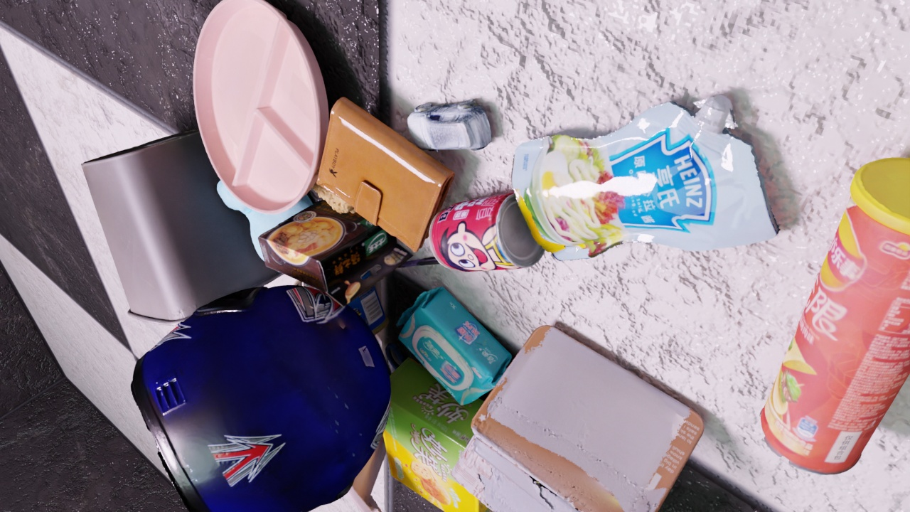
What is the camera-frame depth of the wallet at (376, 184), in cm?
63.0
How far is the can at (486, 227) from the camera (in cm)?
59.0
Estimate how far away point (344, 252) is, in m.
0.696
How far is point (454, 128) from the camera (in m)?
0.561
